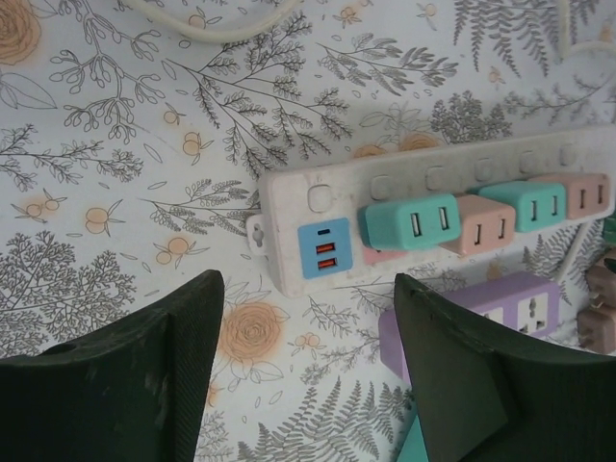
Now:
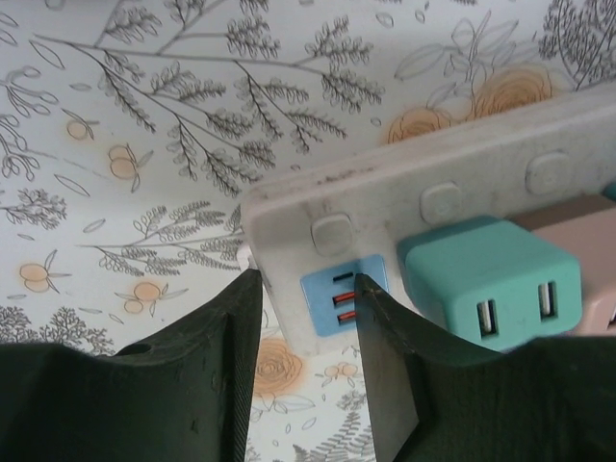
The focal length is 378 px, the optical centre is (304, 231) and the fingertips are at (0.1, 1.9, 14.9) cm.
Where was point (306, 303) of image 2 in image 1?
[299, 248]
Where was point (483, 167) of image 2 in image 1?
[403, 169]
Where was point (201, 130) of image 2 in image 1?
[247, 133]
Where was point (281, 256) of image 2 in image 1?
[286, 209]
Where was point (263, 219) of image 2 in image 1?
[278, 182]
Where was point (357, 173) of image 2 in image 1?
[336, 164]
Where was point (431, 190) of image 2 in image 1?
[377, 177]
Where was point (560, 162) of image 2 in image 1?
[442, 171]
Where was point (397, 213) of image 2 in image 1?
[357, 190]
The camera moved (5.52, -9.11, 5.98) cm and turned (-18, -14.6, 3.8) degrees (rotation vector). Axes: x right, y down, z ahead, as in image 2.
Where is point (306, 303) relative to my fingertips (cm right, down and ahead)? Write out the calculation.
Match in image 1: (299, 248)
Lens distortion: small
Corrected for the turn = (299, 248) rotated by (18, 14.6, -3.8) degrees = (397, 122)
Parallax in y = 122 - 303 = -181 px
Pixels from centre = 122 - 231 = -109 px
Depth = (focal length * move down - pixels from centre * move ahead) / parallax = (378 * (-9.11) - (-109) * 5.98) / (-181) = (-3443.58 - (-651.82)) / (-181) = -2791.76 / (-181) = 15.4 cm
Right of the camera = (x - centre x) * depth / focal length = (306 - 304) * 15.4 / 378 = 0.1 cm
Down from the camera = (y - centre y) * depth / focal length = (303 - 231) * 15.4 / 378 = 2.9 cm
Offset = (right, down, depth) - fingertips = (0.1, 2.9, 15.4) - (0.1, 1.9, 14.9) = (0.0, 1.0, 0.5) cm
If I closed now, would that point be between the fingertips? maybe
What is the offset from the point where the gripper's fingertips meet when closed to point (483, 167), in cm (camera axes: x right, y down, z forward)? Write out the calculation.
Match in image 1: (403, 169)
Lens distortion: small
Corrected for the turn = (403, 169) rotated by (18, 14.6, -3.8) degrees = (527, 7)
Parallax in y = 7 - 167 = -160 px
Pixels from centre = 7 - 231 = -224 px
Depth = (focal length * move down - pixels from centre * move ahead) / parallax = (378 * (-9.11) - (-224) * 5.98) / (-160) = (-3443.58 - (-1339.52)) / (-160) = -2104.06 / (-160) = 13.2 cm
Right of the camera = (x - centre x) * depth / focal length = (483 - 304) * 13.2 / 378 = 6.3 cm
Down from the camera = (y - centre y) * depth / focal length = (167 - 231) * 13.2 / 378 = -2.2 cm
Offset = (right, down, depth) - fingertips = (6.3, -2.2, 13.2) - (0.1, 1.9, 14.9) = (6.2, -4.1, -1.7) cm
If I closed now, would that point be between the fingertips? no
